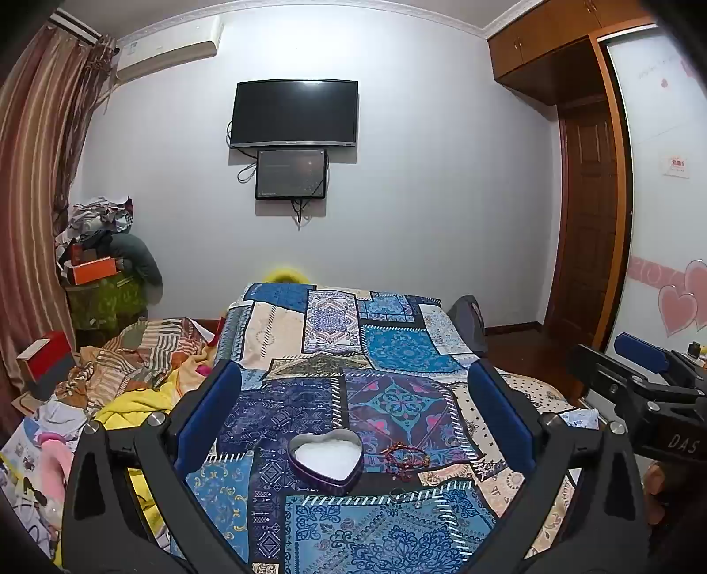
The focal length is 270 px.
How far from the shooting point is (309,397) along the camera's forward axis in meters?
0.429

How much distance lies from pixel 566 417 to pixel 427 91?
185.0 centimetres

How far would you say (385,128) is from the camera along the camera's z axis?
144.5cm

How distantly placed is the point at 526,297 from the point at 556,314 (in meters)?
0.312

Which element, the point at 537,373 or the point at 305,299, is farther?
the point at 537,373

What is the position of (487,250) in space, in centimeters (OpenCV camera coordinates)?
(94.3, -24.4, 176.2)

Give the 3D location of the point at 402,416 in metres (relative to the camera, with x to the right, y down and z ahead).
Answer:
(0.077, 0.213, 0.398)

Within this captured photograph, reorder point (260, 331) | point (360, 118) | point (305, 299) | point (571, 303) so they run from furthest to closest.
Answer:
point (571, 303), point (360, 118), point (305, 299), point (260, 331)

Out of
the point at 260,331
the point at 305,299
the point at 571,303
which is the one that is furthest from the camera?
the point at 571,303

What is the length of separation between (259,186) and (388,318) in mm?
1023

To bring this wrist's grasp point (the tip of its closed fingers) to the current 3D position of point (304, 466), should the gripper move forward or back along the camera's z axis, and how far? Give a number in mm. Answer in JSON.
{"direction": "forward", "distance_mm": 135}

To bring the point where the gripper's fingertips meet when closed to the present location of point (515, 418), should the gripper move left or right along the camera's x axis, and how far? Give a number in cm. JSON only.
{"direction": "right", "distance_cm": 5.3}

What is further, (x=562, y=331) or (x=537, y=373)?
(x=562, y=331)

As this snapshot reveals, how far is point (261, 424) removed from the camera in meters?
0.360

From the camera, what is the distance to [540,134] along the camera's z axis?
159.1cm

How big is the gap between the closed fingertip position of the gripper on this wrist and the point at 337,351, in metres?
0.608

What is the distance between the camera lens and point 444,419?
401 millimetres

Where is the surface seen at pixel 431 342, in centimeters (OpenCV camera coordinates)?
(23.9, 18.1, 81.1)

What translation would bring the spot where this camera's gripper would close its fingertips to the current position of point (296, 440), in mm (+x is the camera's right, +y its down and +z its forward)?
(-77, 171, 182)

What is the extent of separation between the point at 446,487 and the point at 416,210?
5.079ft

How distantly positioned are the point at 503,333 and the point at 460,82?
196.7 cm

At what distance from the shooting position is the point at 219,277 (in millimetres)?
1528

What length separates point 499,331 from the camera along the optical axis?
1.967m

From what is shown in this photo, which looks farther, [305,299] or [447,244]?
[447,244]

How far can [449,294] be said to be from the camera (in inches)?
71.03

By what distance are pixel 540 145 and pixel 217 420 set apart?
2.489 metres

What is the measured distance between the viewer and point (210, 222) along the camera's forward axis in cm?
143.1
